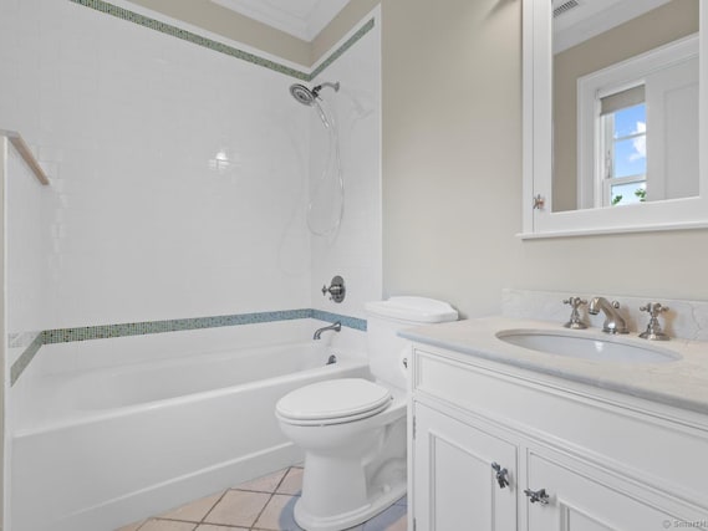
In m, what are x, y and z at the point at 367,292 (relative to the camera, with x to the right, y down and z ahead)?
(0.08, 0.16, 2.19)

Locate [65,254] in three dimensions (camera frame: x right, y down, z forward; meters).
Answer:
(-1.46, -0.06, 1.95)

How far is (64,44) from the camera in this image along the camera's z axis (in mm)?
1952

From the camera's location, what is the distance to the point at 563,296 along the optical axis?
121cm

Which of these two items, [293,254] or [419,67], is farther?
[293,254]

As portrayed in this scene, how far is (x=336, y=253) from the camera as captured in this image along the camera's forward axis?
97.7 inches

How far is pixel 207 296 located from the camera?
2354mm

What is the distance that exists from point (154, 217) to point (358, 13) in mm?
1713

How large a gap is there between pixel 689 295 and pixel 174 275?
235 cm

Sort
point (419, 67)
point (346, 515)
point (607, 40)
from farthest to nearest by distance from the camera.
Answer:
1. point (419, 67)
2. point (346, 515)
3. point (607, 40)

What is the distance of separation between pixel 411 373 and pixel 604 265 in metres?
0.69

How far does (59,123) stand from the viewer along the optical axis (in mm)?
1944

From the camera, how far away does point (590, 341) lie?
1049mm

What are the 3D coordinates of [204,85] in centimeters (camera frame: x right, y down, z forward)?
(-91, -111, 233)

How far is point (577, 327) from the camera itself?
3.64 ft

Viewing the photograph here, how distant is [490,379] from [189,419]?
1.32 metres

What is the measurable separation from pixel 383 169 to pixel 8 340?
168cm

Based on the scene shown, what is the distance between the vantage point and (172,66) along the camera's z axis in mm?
2232

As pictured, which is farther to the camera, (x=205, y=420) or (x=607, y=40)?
(x=205, y=420)

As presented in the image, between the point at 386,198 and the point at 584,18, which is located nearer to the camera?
the point at 584,18

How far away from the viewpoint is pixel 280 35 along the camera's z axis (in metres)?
2.61

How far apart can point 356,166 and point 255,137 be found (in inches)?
29.7

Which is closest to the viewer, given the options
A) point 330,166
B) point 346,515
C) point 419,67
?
point 346,515
